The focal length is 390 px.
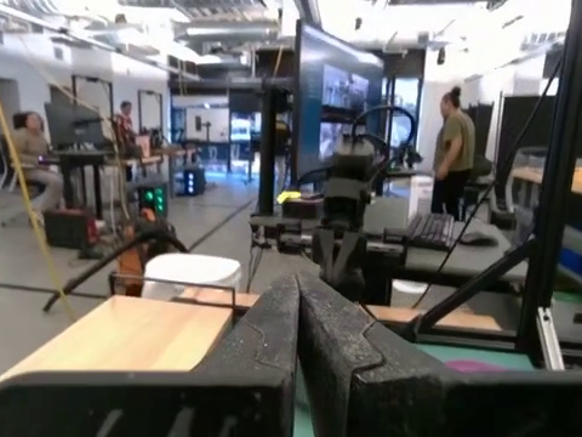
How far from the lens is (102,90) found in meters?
4.905

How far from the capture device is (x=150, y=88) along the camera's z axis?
17.314 ft

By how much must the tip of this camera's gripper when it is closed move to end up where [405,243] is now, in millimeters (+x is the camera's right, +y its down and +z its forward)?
(153, 14, 439)

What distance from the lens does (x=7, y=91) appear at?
4774 millimetres

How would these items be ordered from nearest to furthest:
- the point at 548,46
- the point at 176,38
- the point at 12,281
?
the point at 12,281 < the point at 548,46 < the point at 176,38

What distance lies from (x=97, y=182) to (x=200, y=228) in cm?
125.8

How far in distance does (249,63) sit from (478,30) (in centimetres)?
288.0

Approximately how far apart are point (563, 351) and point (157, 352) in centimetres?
73.1

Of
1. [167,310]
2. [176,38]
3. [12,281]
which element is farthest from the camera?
[176,38]

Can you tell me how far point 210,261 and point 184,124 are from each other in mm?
3794

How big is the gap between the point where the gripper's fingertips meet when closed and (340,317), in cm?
3.4

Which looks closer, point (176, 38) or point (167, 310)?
point (167, 310)

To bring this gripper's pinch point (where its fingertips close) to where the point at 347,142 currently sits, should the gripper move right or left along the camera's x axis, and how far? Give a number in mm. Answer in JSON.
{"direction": "right", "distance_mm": 78}

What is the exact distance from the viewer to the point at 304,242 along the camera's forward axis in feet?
1.898

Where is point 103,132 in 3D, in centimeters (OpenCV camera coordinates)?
(-216.2, -98.8, 439.5)

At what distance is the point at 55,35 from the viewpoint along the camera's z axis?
482.7 centimetres

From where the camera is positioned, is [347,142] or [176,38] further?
[176,38]

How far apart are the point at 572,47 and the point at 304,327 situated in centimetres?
79.7

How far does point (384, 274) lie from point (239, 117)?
4.449m

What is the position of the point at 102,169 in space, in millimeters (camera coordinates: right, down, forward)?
(-2174, -568, 4389)

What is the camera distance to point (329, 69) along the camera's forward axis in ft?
3.912

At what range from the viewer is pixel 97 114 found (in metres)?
4.339

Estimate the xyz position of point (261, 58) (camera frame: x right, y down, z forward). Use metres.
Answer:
(-0.405, -2.142, 5.271)

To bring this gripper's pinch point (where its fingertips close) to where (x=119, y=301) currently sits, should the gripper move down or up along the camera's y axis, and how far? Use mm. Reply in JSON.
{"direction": "down", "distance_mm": 108}

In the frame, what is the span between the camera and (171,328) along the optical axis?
0.519 m

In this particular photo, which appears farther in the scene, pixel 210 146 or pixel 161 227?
pixel 210 146

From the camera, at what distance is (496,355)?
29.59 inches
